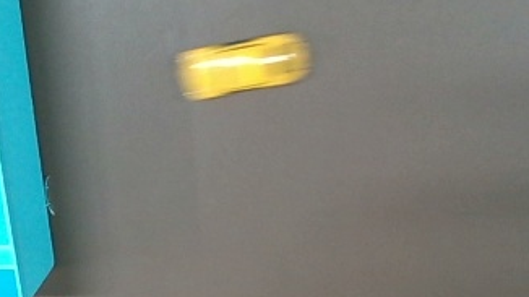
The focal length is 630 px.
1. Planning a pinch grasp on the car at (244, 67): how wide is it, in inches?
1.8
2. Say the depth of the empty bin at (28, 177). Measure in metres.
0.619
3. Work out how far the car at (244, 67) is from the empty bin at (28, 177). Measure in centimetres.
23.8
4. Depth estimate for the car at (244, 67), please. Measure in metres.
0.604
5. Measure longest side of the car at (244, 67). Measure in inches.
5.1
